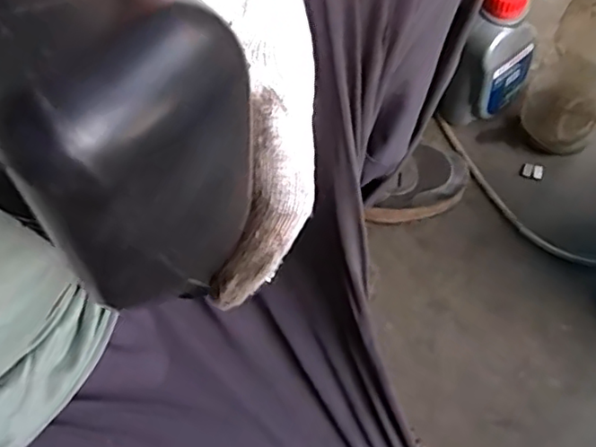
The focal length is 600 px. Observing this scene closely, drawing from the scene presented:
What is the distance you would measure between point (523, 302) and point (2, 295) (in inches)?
23.39

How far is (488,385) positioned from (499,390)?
14 mm

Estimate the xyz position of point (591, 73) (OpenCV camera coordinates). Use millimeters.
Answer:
(303, -155, 615)

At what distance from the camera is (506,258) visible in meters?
0.749

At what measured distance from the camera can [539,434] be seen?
663 mm

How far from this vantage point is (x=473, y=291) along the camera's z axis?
29.09 inches

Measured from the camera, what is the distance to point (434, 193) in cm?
74.0

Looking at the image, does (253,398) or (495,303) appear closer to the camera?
(253,398)

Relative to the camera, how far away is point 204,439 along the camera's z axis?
0.422 meters

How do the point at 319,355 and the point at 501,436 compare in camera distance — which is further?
the point at 501,436

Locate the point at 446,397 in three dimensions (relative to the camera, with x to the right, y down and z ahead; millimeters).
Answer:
(172, 200, 671)

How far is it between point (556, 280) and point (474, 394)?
0.603 ft

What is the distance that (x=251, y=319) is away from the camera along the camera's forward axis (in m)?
0.458

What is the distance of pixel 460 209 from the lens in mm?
775

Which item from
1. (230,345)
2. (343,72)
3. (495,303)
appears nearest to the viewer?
(343,72)

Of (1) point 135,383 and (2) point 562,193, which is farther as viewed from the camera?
(2) point 562,193

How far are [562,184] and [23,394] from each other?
0.664 m

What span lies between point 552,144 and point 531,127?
36mm

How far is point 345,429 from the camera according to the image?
46.1 centimetres

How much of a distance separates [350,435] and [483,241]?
1.271 ft

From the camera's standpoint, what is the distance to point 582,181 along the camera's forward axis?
770mm

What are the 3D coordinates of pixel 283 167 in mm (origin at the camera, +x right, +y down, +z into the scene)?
(-5, -21, 236)

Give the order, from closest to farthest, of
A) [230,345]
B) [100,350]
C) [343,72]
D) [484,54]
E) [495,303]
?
1. [343,72]
2. [100,350]
3. [230,345]
4. [484,54]
5. [495,303]
